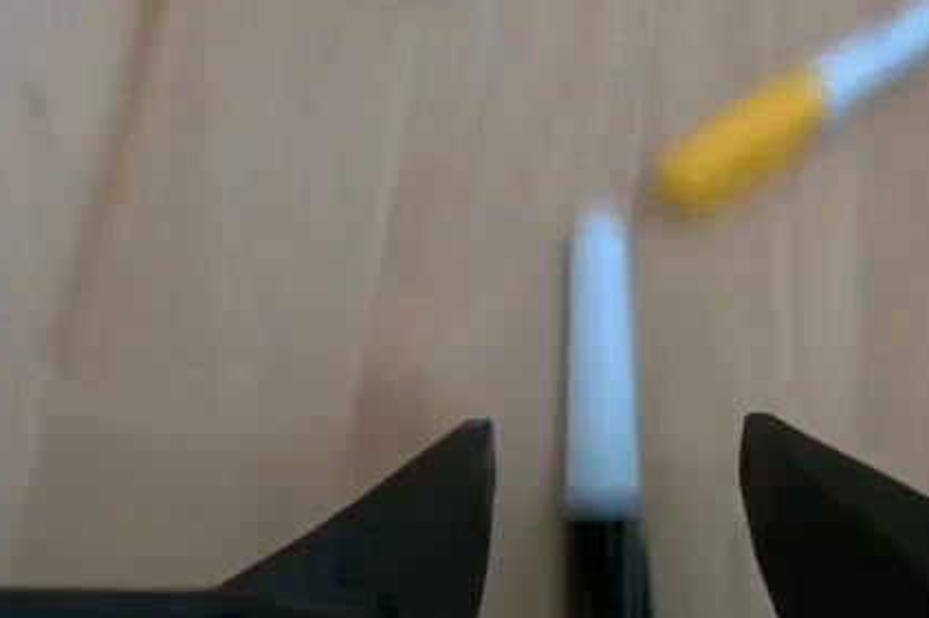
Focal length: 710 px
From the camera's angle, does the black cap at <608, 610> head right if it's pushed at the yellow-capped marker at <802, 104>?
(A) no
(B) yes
B
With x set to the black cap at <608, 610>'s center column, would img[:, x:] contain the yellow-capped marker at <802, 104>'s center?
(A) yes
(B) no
A
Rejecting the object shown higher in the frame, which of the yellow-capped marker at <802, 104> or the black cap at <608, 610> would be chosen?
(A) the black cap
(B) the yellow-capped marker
A
